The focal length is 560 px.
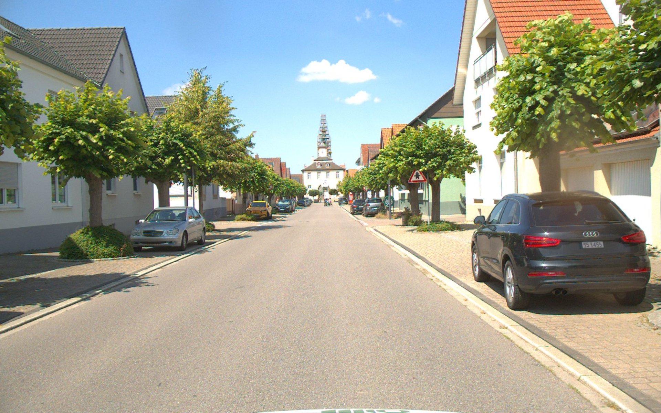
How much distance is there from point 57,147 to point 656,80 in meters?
13.5

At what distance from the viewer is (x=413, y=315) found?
7.53 meters

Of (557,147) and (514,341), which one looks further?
(557,147)

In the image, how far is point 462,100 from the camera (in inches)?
1261

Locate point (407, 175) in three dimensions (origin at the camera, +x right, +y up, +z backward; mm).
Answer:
(3774, 1380, -29264)

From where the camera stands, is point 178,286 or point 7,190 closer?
point 178,286

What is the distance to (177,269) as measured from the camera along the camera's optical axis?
44.3ft

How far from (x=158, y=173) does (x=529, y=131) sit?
52.3 ft

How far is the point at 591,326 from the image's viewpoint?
21.9 feet

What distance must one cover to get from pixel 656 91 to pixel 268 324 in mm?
5296

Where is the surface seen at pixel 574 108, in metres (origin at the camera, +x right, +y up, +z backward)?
(4.29, 1.62, -9.98)

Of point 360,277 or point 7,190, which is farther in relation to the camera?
point 7,190

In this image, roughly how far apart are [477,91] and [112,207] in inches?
736

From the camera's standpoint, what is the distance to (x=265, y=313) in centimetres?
764

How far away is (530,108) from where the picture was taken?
1087 cm

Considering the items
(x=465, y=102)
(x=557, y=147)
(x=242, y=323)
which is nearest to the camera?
(x=242, y=323)

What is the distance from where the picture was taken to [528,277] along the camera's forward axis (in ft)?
24.2

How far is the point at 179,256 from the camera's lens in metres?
16.7

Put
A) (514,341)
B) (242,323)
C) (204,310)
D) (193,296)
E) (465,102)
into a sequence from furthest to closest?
(465,102)
(193,296)
(204,310)
(242,323)
(514,341)

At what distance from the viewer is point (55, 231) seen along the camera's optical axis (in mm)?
20489

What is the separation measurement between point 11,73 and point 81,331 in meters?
4.61

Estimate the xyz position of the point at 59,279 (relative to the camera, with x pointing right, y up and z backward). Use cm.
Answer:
(-610, -160, -1224)

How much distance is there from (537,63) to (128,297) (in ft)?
28.3
